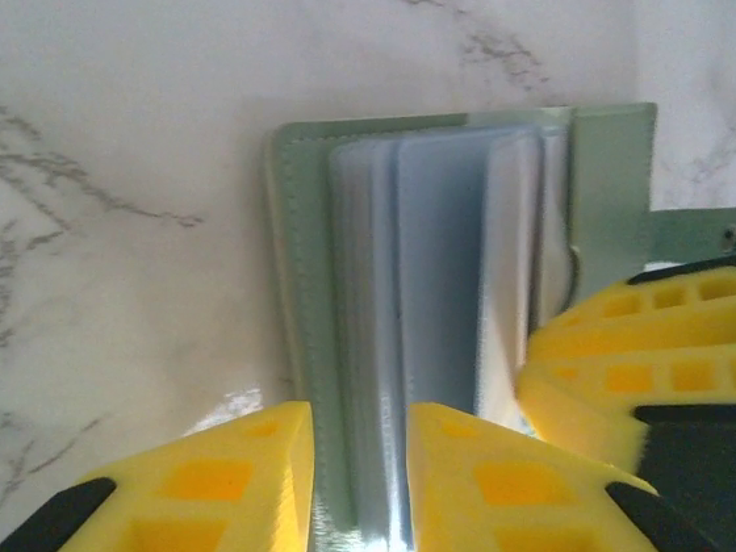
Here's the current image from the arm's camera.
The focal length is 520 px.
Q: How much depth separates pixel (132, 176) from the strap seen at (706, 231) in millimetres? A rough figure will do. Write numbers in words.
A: ninety-five millimetres
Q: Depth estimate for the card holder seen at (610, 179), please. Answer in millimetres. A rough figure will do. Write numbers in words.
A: one hundred sixty-eight millimetres
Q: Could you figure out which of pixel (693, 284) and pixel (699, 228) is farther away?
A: pixel (699, 228)
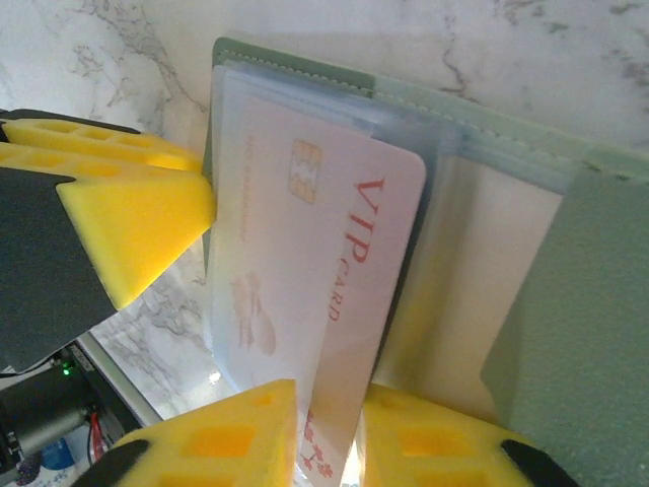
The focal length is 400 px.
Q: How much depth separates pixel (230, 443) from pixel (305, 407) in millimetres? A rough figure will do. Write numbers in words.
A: twenty-five millimetres
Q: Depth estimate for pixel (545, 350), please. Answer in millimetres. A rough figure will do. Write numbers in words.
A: sixty-six millimetres
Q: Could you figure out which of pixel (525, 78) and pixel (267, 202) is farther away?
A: pixel (267, 202)
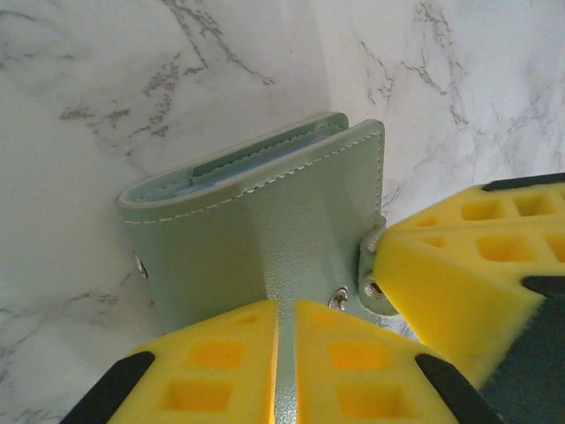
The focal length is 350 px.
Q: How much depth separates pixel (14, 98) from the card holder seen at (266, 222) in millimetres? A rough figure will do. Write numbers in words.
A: twenty-two millimetres
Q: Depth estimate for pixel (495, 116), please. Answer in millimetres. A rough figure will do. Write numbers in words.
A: two hundred twenty-five millimetres
